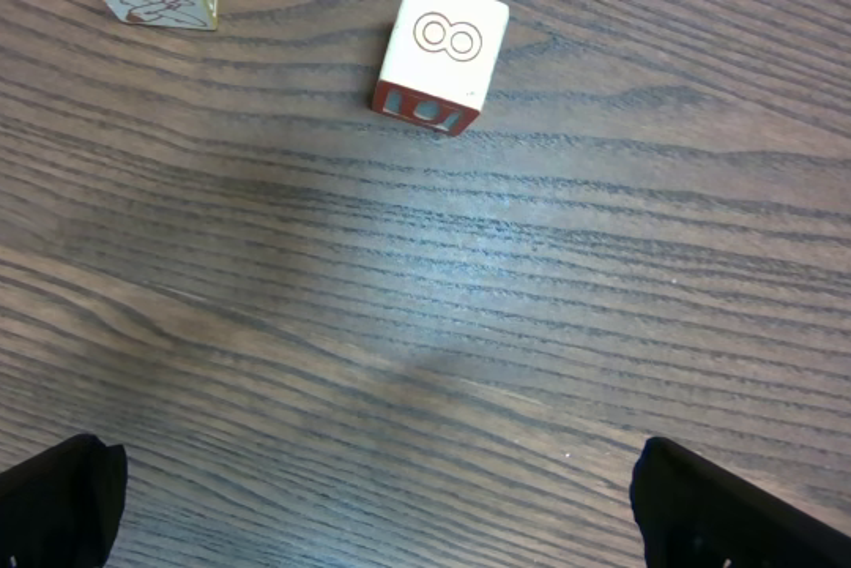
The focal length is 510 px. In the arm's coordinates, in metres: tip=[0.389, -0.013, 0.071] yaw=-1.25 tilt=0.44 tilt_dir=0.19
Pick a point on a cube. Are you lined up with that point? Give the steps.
Cube: at (446, 37)
Where the gripper would land: (342, 382)
Gap right in the image ~ 0.026 m
Gap up in the image ~ 0.101 m
Image right, in the arm's axes = (cos(yaw), sin(yaw)) = (cos(-1.25), sin(-1.25)) = (0.315, -0.949)
Image up, in the arm's axes = (-sin(yaw), cos(yaw)) = (0.949, 0.315)
Move = gap right * image right + gap up * image up = 0.026 * (0.315, -0.949) + 0.101 * (0.949, 0.315) = (0.104, 0.007) m
Goal = tip + move = (0.389, -0.013) + (0.104, 0.007) = (0.493, -0.006) m
Length of the move = sqrt(0.104**2 + 0.007**2) = 0.104 m
Lined up (within 0.02 m)? 0.104 >= 0.02, so no
